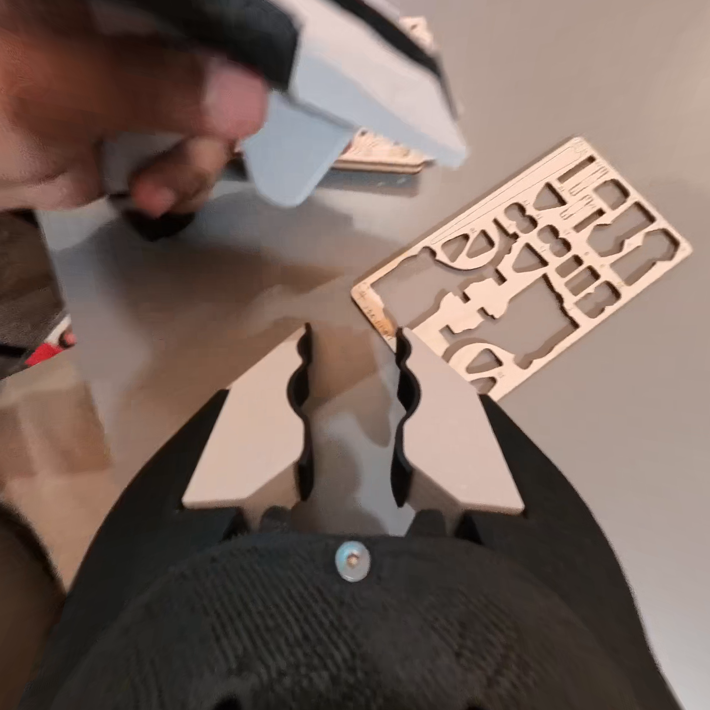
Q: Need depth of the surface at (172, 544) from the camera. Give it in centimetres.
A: ~5.5 centimetres.
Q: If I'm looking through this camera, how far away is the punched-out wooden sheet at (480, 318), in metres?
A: ~0.157 metres.
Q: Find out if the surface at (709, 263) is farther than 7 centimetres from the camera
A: Yep.
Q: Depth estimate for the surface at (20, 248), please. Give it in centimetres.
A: ~94.6 centimetres.
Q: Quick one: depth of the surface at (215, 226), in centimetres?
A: ~16.8 centimetres.
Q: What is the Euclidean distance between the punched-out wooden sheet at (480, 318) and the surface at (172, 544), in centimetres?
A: ~15.3 centimetres.
